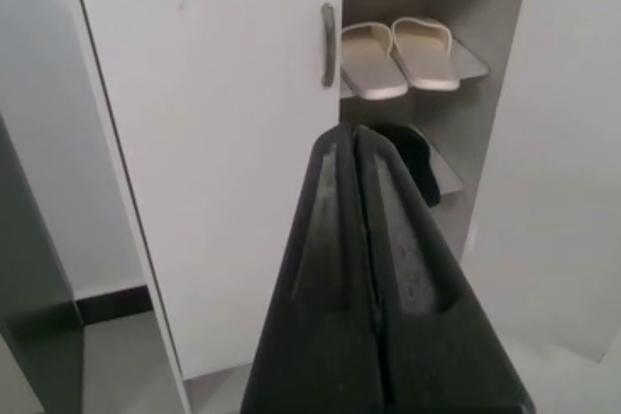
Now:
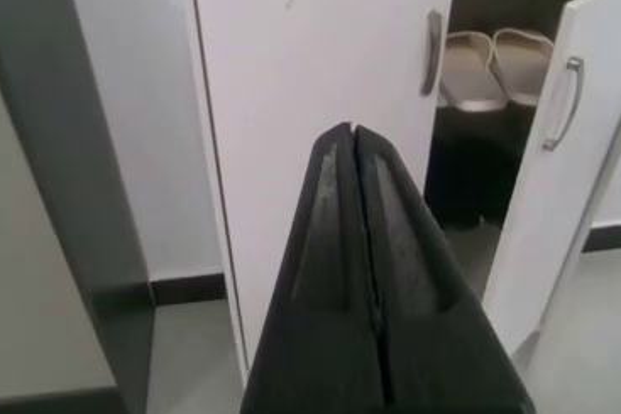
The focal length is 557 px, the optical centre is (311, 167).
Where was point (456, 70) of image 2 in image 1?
[358, 60]
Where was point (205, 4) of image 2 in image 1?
[93, 10]
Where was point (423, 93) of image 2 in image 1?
[325, 85]
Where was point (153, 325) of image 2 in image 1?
[82, 345]
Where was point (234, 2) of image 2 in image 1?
[123, 6]
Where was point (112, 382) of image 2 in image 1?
[39, 409]
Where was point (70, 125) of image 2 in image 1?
out of view
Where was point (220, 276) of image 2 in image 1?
[145, 288]
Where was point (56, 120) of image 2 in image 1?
out of view
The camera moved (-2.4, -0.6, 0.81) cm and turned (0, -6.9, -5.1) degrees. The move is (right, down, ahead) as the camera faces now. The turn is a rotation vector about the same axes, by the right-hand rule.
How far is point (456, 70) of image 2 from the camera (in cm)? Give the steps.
In image 1: (358, 60)
Lens distortion: small
Without the rotation = (358, 60) rotated by (0, 6.9, 5.1) degrees = (436, 66)
Shift in x = 436 - 456 = -20 px
Pixels from centre = 436 - 311 = 125 px
Depth = (focal length · move right - pixels from centre · move ahead) / shift = (557 · (-2.4) - 125 · 0.81) / (-20) = (-1336.8 - 101.25) / (-20) = -1438.05 / (-20) = 71.9 cm
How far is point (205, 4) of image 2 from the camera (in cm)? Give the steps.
In image 1: (93, 10)
Lens distortion: small
Without the rotation = (93, 10) rotated by (0, 6.9, 5.1) degrees = (181, 1)
Shift in x = 181 - 205 = -24 px
Pixels from centre = 181 - 311 = -130 px
Depth = (focal length · move right - pixels from centre · move ahead) / shift = (557 · (-2.4) - (-130) · 0.81) / (-24) = (-1336.8 - (-105.3)) / (-24) = -1231.5 / (-24) = 51.3 cm
